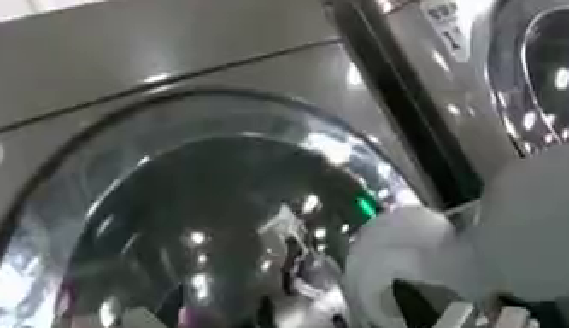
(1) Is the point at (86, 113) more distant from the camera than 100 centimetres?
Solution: No
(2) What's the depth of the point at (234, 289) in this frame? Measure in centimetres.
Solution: Looking through the camera, the point at (234, 289) is about 63.5 centimetres away.
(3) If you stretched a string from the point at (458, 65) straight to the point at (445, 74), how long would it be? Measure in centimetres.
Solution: The distance of the point at (458, 65) from the point at (445, 74) is about 3.1 centimetres.
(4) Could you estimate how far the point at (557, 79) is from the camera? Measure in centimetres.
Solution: The point at (557, 79) appears at a camera distance of 93.7 centimetres.
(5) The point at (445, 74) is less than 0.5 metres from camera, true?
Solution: No
